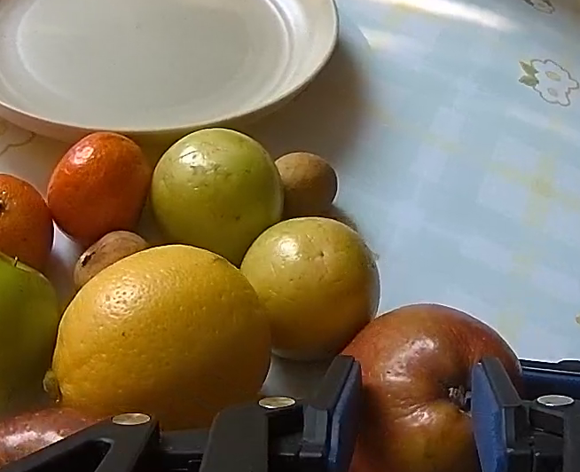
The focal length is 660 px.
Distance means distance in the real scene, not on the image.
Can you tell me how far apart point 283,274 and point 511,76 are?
23.0 cm

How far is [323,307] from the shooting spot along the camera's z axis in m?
0.194

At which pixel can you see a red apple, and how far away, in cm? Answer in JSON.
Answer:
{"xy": [419, 387], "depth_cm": 14.9}

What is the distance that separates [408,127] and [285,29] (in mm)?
79

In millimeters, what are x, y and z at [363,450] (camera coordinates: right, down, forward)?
(16, 50, 149)

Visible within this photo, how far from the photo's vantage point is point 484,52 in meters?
0.366

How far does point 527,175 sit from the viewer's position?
30.2 cm

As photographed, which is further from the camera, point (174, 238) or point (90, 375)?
point (174, 238)

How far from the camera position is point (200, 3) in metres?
0.328

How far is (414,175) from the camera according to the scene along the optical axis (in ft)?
0.942

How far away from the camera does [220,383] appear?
169 millimetres

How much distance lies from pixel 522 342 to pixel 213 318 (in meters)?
0.129

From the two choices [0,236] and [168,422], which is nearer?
[168,422]

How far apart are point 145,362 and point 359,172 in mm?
151

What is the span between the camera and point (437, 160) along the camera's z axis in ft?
0.970

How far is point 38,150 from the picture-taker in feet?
0.827

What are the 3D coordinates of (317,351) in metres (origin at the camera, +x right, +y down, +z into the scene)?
(0.008, 0.036, 0.202)

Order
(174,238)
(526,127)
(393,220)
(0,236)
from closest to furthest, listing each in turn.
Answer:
1. (0,236)
2. (174,238)
3. (393,220)
4. (526,127)
